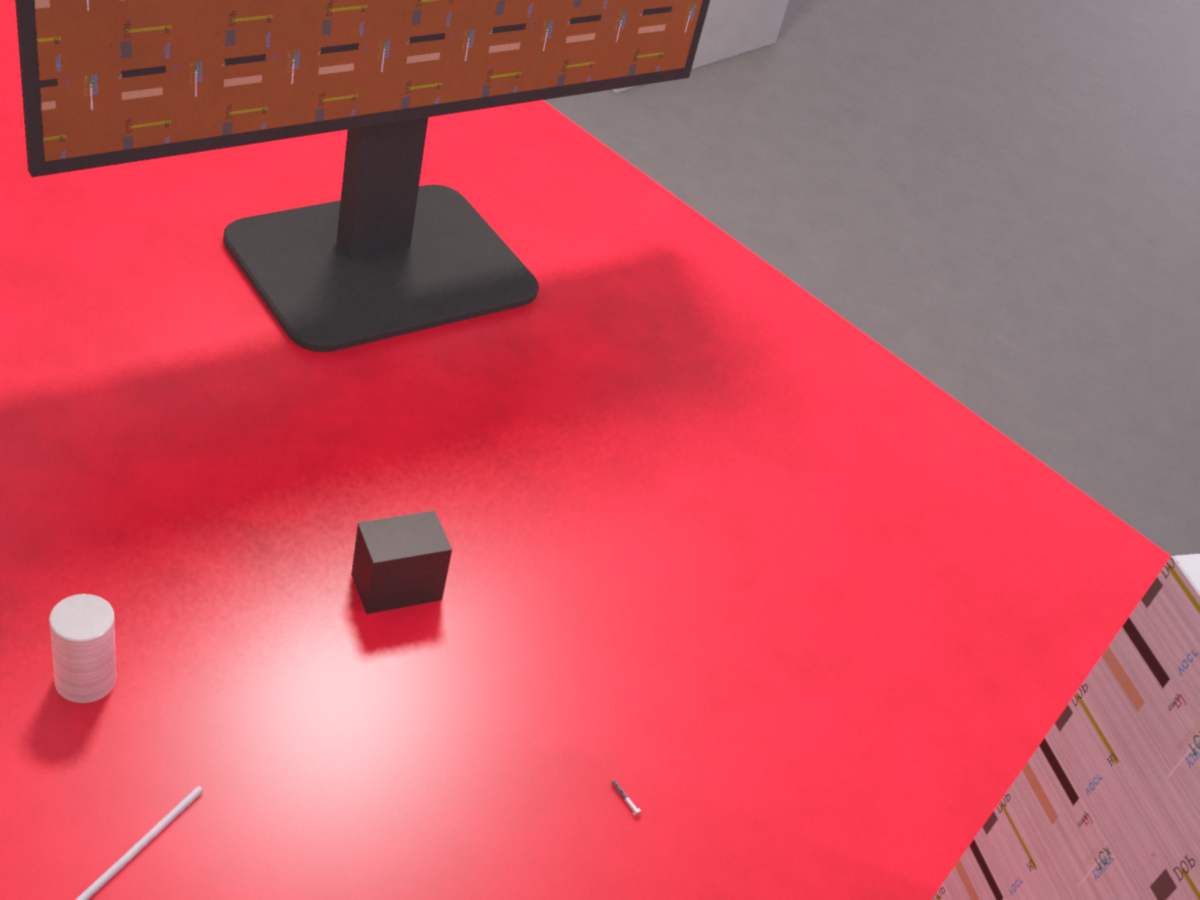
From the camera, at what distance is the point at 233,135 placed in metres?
1.006

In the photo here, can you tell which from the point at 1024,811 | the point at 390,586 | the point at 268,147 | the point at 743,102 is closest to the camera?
the point at 1024,811

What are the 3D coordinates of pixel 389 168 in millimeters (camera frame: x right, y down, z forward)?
(-164, -219, 1119)

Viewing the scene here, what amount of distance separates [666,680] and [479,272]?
16.39 inches

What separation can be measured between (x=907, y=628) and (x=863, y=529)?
0.308 feet

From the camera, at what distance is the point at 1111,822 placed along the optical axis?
2.170ft

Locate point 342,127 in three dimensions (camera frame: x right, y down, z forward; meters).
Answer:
(-0.189, -0.236, 1.054)

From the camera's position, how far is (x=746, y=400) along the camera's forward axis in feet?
3.767

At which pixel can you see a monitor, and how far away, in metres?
[327, 82], 1.020 metres

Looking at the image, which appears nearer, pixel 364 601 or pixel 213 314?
pixel 364 601

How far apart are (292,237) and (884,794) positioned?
636 millimetres

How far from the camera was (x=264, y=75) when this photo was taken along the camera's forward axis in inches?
38.84

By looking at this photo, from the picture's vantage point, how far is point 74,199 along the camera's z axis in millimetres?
1159

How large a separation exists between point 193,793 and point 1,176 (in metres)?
0.610

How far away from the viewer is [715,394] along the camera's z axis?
1146 mm

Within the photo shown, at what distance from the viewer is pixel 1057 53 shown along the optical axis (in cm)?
379.5

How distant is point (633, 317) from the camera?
47.15 inches
